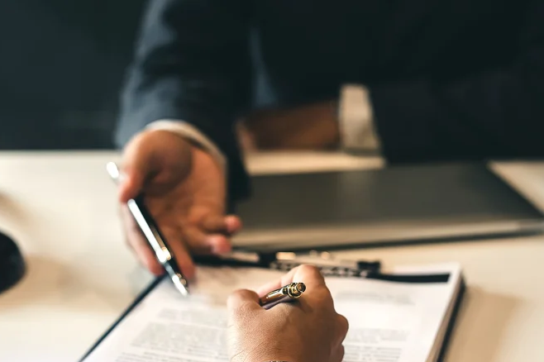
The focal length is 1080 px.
Q1. I need the length of the clipboard clip. Report lengths in centimetres. Roughly is fine.
A1. around 12 cm

Q2. From this photo, how wide is the black and silver pen at <153, 235>? Report lengths in centimetres. Roughly is fine.
A2. around 1 cm

